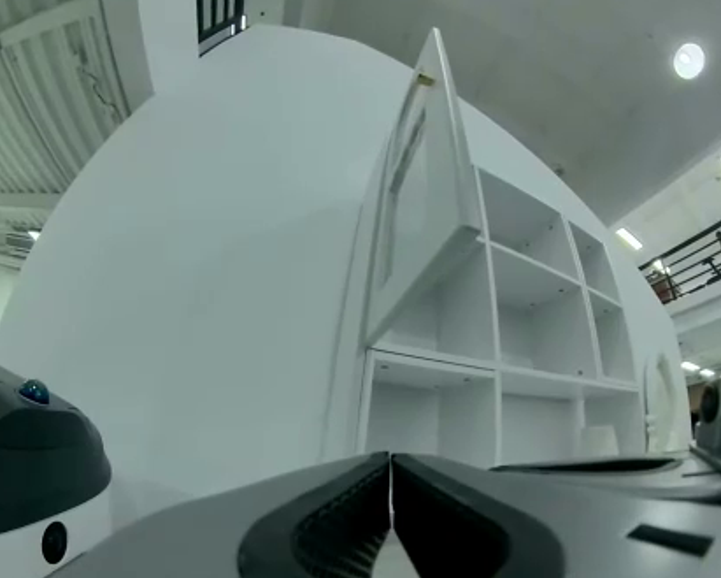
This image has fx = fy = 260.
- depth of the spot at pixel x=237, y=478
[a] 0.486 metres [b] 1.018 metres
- a
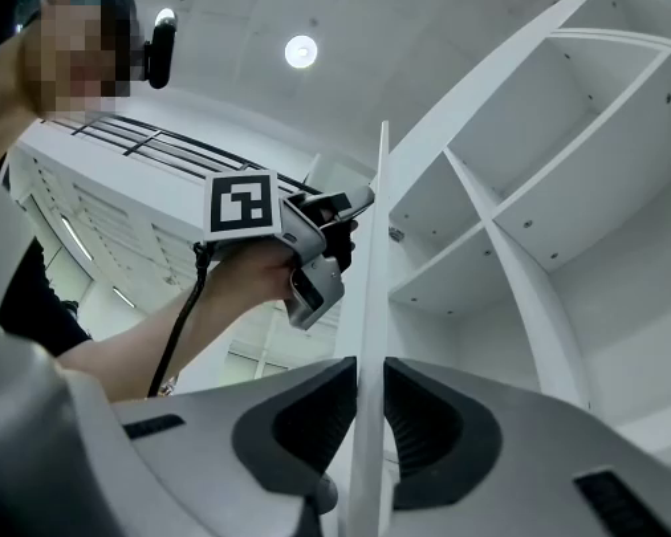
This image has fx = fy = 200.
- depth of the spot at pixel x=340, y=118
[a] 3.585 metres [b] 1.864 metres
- a
